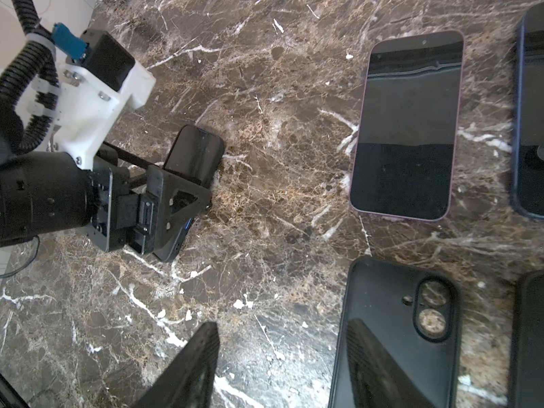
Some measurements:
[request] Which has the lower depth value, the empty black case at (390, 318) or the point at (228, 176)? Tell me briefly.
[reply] The empty black case at (390, 318), by the look of it.
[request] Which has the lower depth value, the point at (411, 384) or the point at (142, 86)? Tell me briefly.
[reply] The point at (411, 384), by the look of it.
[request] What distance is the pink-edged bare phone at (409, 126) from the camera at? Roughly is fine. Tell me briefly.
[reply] Close to 179 mm.
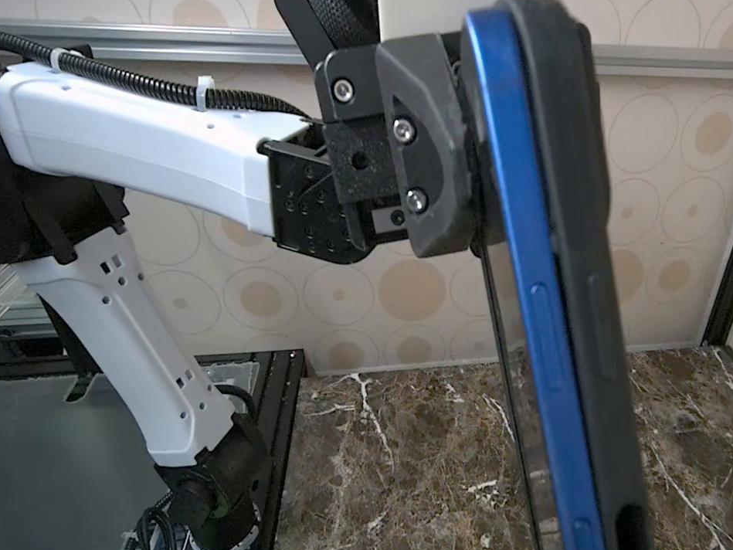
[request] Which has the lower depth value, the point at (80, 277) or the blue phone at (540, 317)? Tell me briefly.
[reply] The blue phone at (540, 317), by the look of it.
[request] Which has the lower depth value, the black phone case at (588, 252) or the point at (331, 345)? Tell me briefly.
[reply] The black phone case at (588, 252), by the look of it.
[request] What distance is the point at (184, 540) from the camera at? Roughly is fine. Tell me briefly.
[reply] Close to 569 mm.
